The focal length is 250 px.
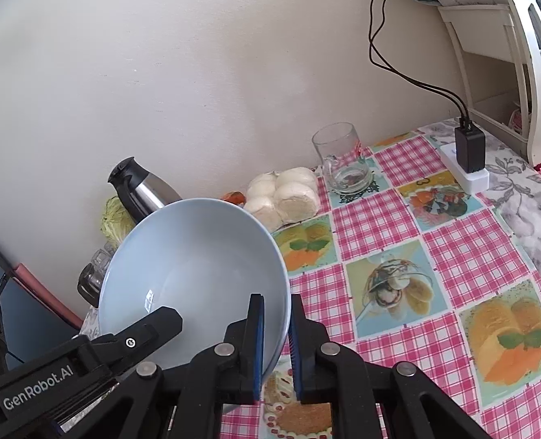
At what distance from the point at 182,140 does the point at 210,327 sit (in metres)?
0.558

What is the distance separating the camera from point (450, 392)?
151 mm

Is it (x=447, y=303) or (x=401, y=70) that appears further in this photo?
(x=401, y=70)

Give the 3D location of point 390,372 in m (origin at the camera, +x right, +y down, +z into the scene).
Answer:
(0.039, 0.048, 0.062)

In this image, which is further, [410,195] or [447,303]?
[410,195]

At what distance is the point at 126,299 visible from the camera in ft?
0.435

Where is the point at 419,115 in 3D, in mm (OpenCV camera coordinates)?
(372, -271, 511)

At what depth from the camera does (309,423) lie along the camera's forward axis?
20.2cm

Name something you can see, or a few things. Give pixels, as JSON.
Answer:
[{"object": "glass mug", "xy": [339, 161]}]

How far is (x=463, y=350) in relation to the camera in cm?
17.4

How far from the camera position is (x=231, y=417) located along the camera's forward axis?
0.798 ft

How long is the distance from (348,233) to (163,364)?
32.6 cm

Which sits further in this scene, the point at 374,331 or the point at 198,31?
the point at 198,31

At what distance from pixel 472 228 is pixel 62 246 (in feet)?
4.552

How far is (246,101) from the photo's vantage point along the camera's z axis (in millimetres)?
532

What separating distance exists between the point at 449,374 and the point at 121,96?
81.3 cm

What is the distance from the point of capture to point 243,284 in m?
0.144

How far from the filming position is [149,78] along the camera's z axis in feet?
1.590
